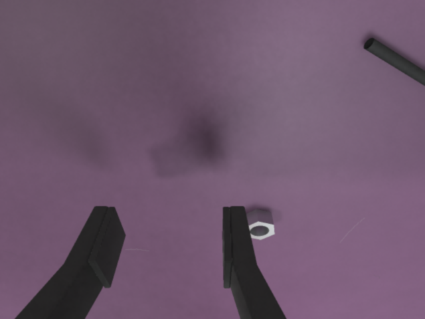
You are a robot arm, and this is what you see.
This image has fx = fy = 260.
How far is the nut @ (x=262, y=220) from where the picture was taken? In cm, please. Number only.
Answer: 14.2
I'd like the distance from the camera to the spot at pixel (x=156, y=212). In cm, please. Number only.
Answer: 15.1
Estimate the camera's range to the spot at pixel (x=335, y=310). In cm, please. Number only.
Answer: 25.3
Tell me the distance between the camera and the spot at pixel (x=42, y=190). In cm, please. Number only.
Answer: 13.8
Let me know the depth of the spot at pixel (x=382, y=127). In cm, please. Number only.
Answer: 10.9
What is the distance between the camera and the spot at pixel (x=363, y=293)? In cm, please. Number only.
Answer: 22.4
